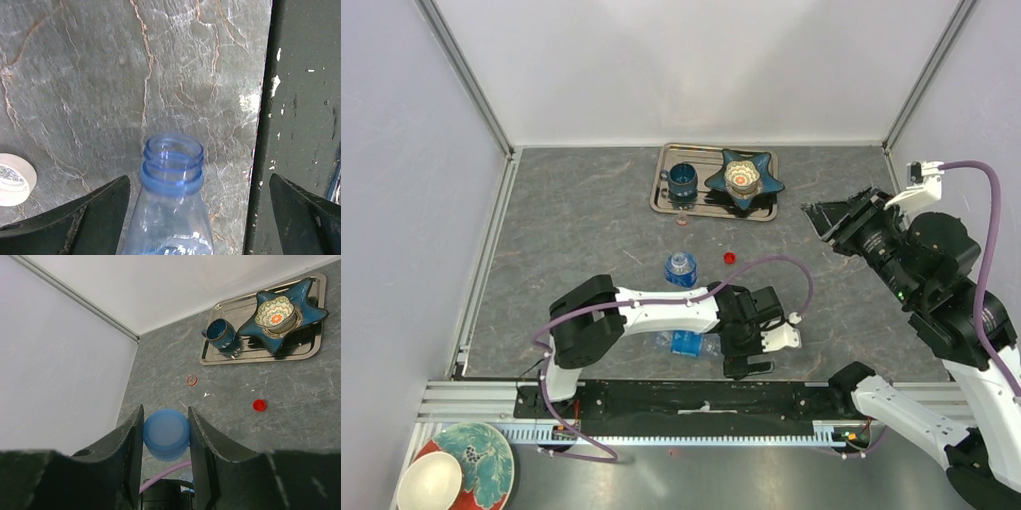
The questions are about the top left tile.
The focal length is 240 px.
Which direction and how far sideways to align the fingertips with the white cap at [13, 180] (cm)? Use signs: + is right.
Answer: -11.5
